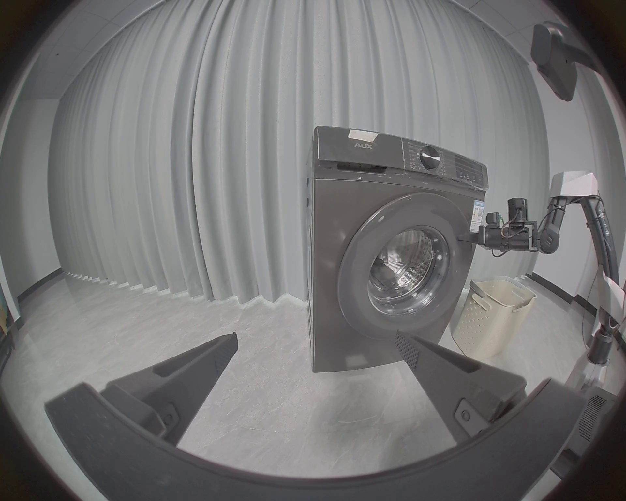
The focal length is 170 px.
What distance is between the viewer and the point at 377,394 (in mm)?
507

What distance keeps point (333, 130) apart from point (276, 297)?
3.294 feet

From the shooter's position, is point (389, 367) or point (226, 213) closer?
point (389, 367)

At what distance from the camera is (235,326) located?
0.85 m

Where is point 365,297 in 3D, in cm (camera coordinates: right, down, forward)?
(15.5, 13.5, 46.6)

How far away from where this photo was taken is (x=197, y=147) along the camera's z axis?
2.394 ft

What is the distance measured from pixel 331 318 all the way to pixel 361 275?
17.1cm

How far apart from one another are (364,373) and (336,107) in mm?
1256

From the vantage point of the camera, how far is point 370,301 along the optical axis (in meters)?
0.49

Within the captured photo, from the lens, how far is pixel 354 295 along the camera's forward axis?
0.45m

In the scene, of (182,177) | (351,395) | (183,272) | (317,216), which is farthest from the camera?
(183,272)

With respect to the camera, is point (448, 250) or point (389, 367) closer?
point (448, 250)

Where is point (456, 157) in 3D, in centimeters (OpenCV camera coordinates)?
(42.7, -27.5, 36.1)

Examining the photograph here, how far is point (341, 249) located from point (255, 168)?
68.2cm

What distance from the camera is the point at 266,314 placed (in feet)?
3.18

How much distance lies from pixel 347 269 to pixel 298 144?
696 mm

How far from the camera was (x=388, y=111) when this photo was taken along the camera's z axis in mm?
713

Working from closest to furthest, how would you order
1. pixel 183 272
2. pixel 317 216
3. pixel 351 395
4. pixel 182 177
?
pixel 317 216, pixel 351 395, pixel 182 177, pixel 183 272

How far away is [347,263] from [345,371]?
529mm

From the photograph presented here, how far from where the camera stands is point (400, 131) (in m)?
0.74

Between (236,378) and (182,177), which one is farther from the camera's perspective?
(182,177)

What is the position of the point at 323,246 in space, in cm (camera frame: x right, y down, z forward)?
(2.9, -1.0, 42.1)

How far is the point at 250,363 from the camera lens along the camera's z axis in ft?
2.12
